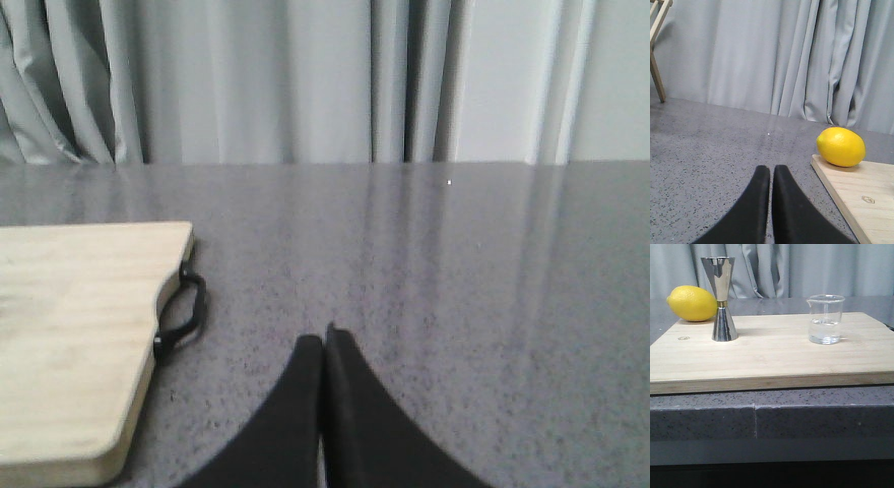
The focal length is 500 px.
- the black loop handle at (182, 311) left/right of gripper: Left.
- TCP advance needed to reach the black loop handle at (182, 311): 20.3cm.
